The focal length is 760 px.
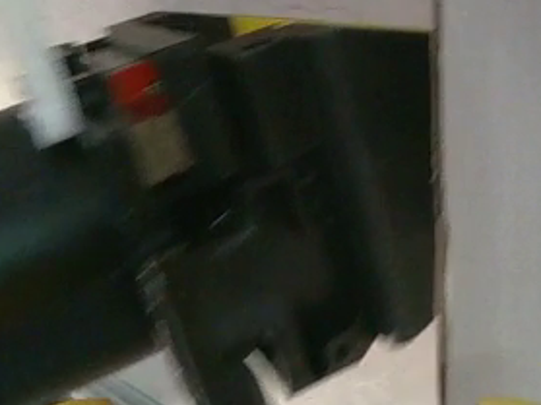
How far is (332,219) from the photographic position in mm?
135

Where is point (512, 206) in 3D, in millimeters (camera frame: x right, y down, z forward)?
(92, 1, 289)

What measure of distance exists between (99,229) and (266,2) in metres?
0.21

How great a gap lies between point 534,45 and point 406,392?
0.523ft

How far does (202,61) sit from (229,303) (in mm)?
39

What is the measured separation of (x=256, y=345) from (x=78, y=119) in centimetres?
4.9

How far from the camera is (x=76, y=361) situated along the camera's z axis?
0.454 feet

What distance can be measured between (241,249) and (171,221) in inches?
0.47

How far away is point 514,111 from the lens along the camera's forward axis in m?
0.28

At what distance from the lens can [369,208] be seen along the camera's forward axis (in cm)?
13.2

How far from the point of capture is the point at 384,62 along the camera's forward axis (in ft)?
0.43

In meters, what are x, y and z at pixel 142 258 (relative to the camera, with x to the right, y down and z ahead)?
(-0.019, 0.008, 0.117)

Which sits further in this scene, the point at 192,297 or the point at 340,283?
the point at 340,283

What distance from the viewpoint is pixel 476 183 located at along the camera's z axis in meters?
0.29

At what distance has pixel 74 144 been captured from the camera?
132 mm

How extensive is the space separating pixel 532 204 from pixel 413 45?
16.8 cm

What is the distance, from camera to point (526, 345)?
303 mm

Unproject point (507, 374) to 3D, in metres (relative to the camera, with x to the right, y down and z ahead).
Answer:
(0.096, 0.069, 0.311)

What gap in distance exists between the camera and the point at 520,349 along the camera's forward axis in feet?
1.00
